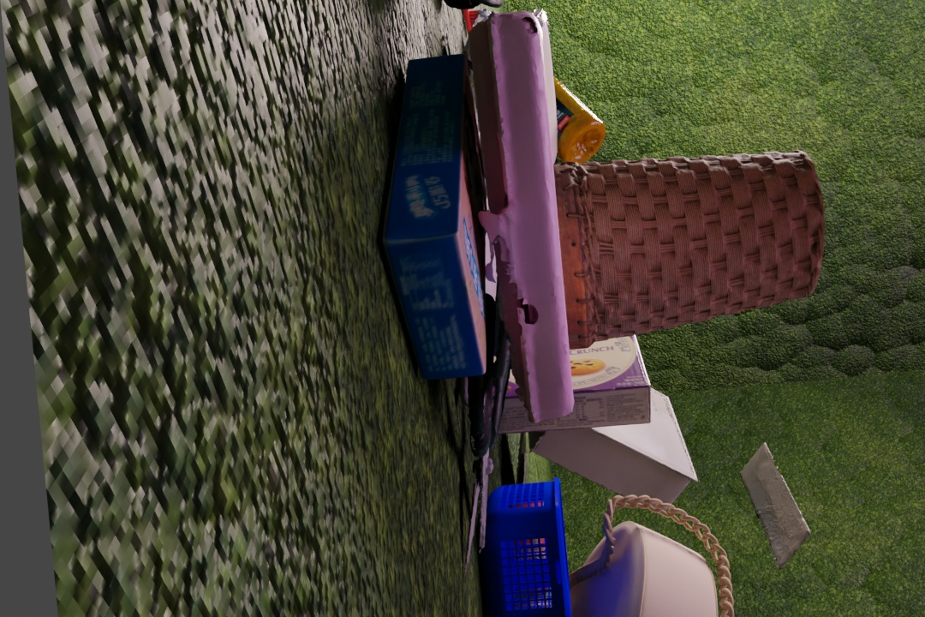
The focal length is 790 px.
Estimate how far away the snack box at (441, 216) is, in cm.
38.9
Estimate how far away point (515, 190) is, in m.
0.408
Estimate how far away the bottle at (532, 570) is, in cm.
68.6
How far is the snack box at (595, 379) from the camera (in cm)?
74.8
